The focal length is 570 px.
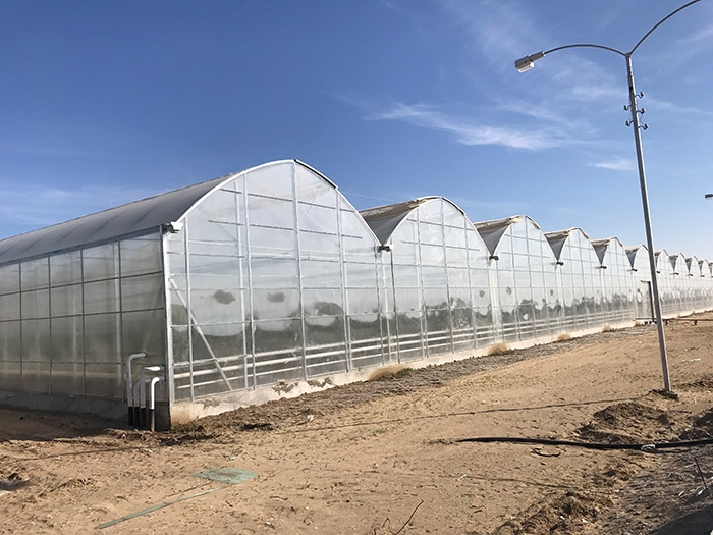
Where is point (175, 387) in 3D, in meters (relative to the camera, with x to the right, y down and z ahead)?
(-4.00, 2.66, 12.52)

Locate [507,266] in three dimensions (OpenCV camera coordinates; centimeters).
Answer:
(738, -5, 2764)

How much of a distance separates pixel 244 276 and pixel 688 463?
34.2ft

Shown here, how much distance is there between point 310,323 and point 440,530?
10782 millimetres

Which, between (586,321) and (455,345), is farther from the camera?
(586,321)

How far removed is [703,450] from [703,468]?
96cm

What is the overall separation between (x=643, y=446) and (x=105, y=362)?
39.9 ft

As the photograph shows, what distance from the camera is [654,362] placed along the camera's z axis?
724 inches

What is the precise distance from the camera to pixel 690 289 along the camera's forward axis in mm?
59250

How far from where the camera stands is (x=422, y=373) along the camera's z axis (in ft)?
64.1

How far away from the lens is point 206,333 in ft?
43.7

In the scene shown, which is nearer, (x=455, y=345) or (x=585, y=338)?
(x=455, y=345)

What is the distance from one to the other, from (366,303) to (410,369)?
10.7 ft

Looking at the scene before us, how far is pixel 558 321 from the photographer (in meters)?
31.1

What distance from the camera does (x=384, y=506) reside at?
6523 mm

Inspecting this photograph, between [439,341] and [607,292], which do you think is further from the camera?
[607,292]

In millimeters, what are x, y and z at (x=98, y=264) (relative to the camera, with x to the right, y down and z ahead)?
(-6759, -80, 14820)

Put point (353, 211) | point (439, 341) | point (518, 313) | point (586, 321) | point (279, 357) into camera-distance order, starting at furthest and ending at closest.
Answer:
point (586, 321) → point (518, 313) → point (439, 341) → point (353, 211) → point (279, 357)

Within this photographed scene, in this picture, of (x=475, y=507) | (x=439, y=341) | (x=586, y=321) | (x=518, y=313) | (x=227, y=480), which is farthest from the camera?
(x=586, y=321)

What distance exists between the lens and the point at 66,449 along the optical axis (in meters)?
10.9

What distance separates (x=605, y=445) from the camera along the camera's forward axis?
8422 millimetres

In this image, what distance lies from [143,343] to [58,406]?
15.9 ft

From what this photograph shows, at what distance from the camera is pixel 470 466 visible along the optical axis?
7.97m
